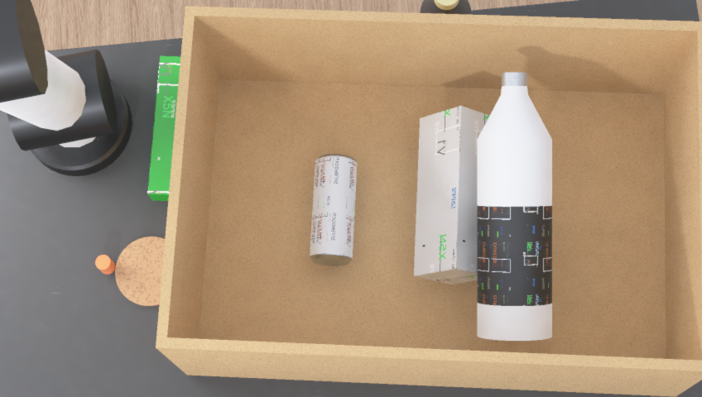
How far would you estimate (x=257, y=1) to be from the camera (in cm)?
263.8

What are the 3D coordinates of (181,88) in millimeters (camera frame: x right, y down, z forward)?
(-193, -126, 1576)

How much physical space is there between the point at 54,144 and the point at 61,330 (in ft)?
0.770

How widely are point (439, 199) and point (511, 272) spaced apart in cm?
14.5

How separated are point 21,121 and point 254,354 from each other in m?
0.416

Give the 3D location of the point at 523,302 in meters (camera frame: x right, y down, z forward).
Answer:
(0.199, 0.120, 1.587)

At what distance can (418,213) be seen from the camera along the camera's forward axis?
1.701 m

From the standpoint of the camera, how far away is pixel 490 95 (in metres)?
1.786

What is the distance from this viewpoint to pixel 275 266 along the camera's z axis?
1.739 m

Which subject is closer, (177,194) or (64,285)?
(177,194)

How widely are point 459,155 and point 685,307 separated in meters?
0.319

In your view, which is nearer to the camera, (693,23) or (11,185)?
(693,23)

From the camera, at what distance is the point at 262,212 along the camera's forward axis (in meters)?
1.758

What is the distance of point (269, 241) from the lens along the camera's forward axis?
5.735 feet

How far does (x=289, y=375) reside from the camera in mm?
1671

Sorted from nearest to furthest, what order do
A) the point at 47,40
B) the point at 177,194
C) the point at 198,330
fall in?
1. the point at 177,194
2. the point at 198,330
3. the point at 47,40

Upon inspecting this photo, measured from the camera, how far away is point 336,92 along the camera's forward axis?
179.6 cm
